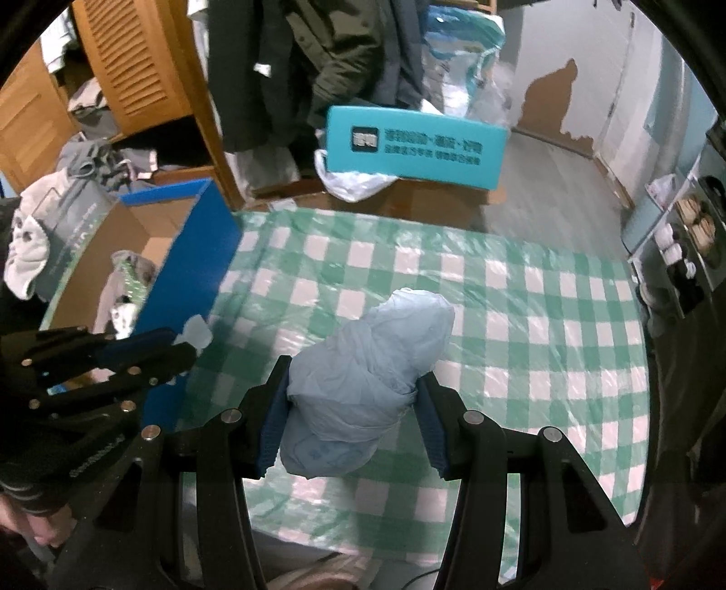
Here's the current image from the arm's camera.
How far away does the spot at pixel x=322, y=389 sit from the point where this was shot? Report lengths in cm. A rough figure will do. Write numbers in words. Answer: nine centimetres
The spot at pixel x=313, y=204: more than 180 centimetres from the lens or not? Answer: no
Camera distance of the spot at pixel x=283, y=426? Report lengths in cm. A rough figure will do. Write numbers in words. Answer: nine centimetres
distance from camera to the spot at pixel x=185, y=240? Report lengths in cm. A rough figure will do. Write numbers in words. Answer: twenty-seven centimetres
